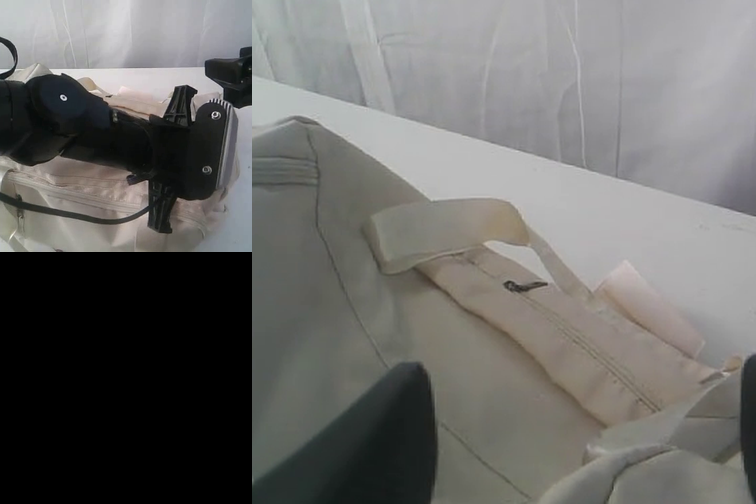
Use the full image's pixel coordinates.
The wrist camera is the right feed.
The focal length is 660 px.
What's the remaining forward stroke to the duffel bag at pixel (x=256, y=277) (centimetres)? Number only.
26.2

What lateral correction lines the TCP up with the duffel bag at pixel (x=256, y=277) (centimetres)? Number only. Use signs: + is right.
-18.7

